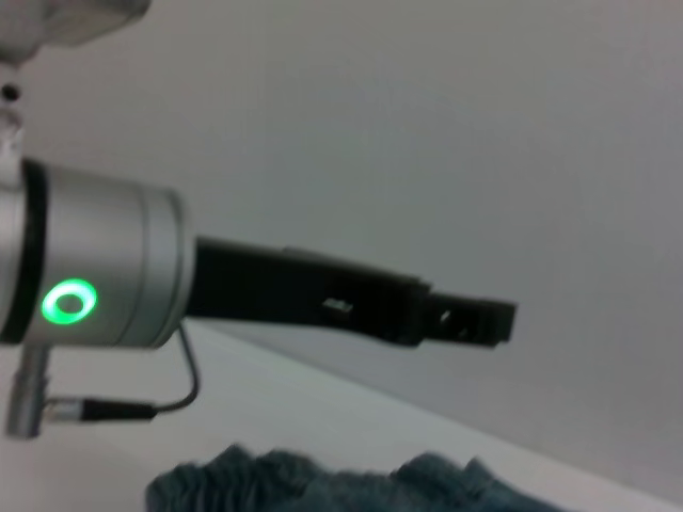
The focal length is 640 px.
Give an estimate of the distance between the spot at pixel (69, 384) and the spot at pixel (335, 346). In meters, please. Close to 0.220 meters.
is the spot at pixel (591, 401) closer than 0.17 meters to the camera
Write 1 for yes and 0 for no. 0
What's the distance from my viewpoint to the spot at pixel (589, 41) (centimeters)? It's about 41.6 centimeters away.
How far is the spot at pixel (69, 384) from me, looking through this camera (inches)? It's roughly 20.7 inches from the lens.
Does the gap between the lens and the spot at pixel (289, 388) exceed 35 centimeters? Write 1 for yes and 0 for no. 1
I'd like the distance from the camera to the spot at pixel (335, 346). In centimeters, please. That's 57.6 centimeters.
